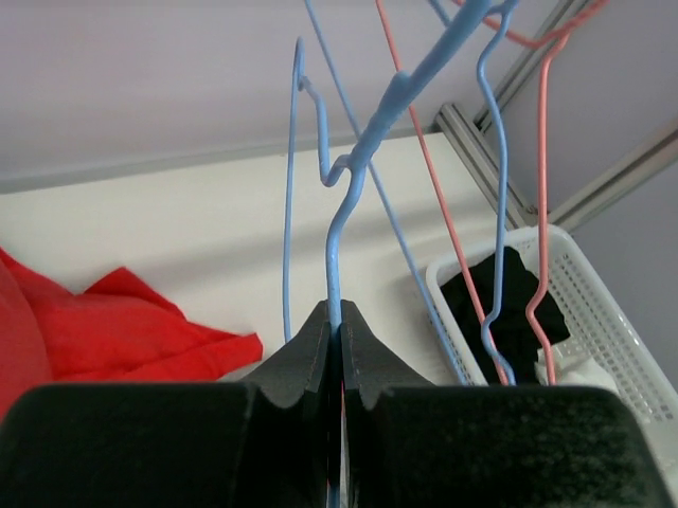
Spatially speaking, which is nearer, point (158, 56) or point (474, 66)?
point (158, 56)

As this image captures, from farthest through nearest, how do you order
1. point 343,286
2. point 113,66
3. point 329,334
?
point 343,286
point 113,66
point 329,334

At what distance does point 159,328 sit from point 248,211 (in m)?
0.218

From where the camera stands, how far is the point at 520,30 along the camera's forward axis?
26.82 inches

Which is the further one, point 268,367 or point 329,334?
point 329,334

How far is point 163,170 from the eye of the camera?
61.1 cm

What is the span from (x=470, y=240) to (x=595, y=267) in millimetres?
236

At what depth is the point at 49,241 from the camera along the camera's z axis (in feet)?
1.687

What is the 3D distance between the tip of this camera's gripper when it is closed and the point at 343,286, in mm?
445

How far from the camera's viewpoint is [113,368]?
1.340 feet

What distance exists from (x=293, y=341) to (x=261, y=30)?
0.513 m

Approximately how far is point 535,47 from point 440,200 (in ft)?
0.995

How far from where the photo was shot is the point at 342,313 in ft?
0.414

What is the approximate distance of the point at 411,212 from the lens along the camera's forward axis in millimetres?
690

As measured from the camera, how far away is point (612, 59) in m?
0.627

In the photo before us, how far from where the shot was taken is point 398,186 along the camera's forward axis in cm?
70.8

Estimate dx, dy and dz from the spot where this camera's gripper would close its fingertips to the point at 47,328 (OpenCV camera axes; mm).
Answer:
(-276, 47, 238)

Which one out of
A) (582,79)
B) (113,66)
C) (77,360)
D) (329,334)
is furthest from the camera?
(582,79)

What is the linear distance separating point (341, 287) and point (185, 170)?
0.950 ft

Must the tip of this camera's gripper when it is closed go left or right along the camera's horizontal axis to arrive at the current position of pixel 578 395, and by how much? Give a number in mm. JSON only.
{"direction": "right", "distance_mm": 21}

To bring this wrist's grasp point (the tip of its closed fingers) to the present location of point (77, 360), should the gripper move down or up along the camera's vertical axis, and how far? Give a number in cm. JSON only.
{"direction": "down", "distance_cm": 7.8}

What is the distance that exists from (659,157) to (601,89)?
0.706 ft

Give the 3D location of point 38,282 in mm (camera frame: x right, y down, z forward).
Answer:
(-327, 23, 443)

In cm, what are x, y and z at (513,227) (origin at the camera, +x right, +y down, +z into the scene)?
(29.8, -5.8, 71.8)

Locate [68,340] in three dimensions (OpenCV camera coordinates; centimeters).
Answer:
(-26.2, 7.6, 39.4)

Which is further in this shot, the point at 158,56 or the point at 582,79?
the point at 582,79

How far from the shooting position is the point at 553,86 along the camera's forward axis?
2.362 ft
